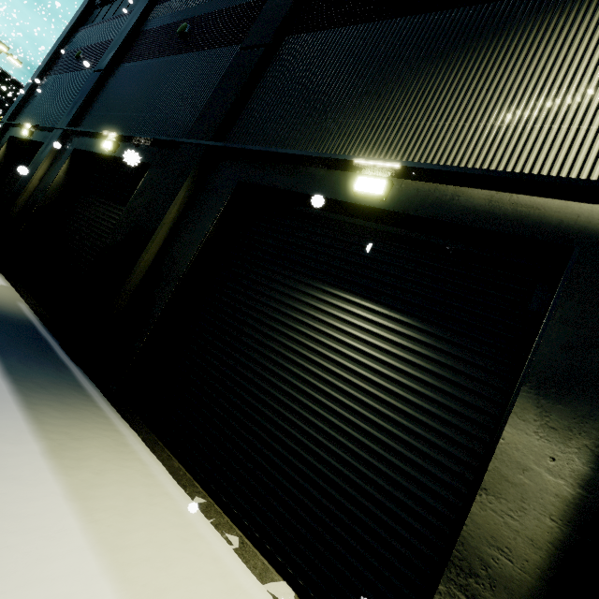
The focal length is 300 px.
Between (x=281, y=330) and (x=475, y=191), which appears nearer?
(x=475, y=191)

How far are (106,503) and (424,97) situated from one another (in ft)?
20.6

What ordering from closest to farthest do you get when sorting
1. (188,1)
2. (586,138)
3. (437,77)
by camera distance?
(586,138) < (437,77) < (188,1)

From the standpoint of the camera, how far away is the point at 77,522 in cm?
264

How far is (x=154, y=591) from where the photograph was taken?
2420 millimetres

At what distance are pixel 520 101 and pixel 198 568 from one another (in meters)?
6.17

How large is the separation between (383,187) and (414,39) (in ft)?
9.46

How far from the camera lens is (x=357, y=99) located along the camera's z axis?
16.0 feet

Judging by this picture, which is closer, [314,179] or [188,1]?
[314,179]

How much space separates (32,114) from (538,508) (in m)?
20.5

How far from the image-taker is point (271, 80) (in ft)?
20.1

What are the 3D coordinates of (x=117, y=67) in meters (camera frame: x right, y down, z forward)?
(-6.41, -8.16, 10.55)

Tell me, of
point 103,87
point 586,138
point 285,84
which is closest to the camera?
point 586,138

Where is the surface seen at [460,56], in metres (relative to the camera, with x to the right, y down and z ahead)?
(2.29, -3.44, 4.25)

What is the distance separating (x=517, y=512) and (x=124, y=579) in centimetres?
323

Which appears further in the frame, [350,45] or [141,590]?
[350,45]

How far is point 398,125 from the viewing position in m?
4.33

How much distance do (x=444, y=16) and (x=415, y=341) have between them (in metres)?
5.07

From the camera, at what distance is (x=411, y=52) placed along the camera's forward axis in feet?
15.4

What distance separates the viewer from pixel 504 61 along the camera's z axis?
392 centimetres

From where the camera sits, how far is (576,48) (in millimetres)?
3557

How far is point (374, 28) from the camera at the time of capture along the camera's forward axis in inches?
207

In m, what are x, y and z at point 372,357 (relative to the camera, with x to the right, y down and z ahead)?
(0.92, 0.72, 3.74)
